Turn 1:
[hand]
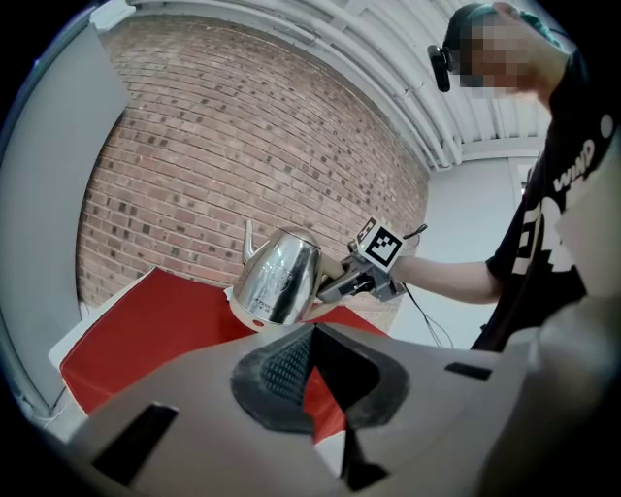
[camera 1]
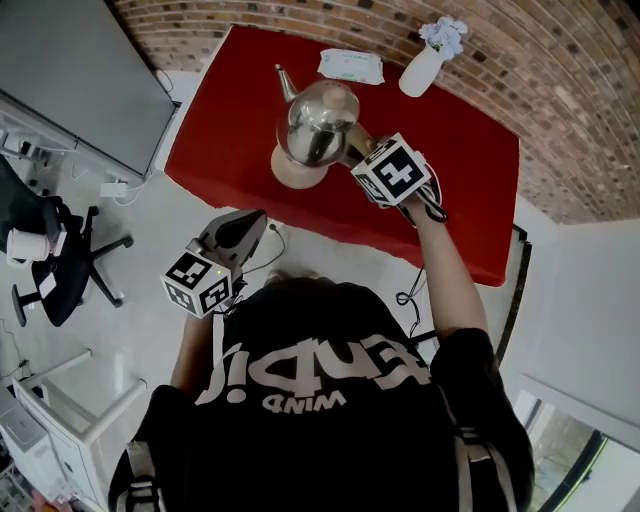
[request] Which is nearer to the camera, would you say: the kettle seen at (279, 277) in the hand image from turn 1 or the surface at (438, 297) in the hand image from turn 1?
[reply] the kettle seen at (279, 277) in the hand image from turn 1
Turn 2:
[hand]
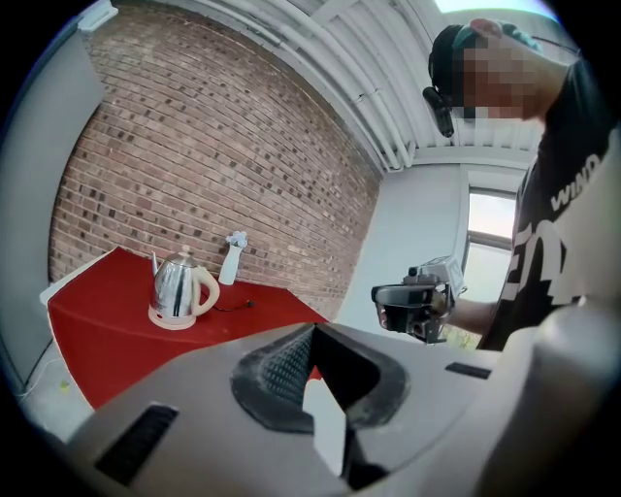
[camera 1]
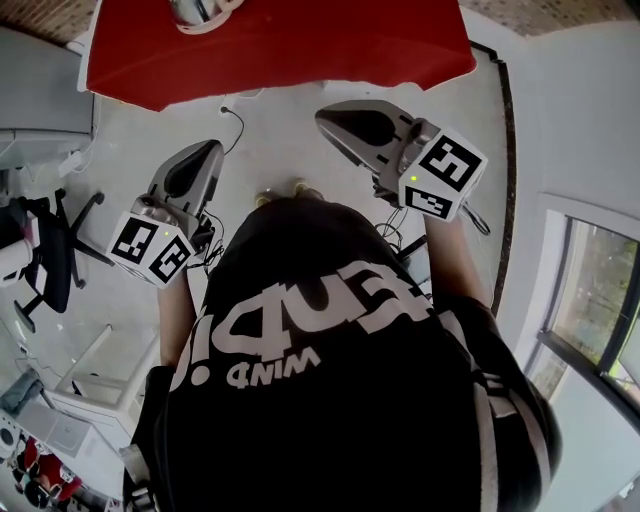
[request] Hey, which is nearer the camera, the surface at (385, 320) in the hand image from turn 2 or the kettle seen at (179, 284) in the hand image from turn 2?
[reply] the surface at (385, 320) in the hand image from turn 2
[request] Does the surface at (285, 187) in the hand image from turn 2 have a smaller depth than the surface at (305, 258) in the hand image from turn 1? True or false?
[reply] false
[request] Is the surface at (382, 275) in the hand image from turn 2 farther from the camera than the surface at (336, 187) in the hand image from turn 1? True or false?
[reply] true
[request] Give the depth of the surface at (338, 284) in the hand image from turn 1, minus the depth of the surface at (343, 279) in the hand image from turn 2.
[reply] -1466 millimetres
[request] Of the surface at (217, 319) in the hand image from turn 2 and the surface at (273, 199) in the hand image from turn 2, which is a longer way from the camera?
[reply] the surface at (273, 199) in the hand image from turn 2
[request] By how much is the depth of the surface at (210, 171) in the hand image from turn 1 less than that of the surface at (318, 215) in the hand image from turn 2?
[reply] 741 millimetres
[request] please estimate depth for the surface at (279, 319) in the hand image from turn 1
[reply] 243 millimetres
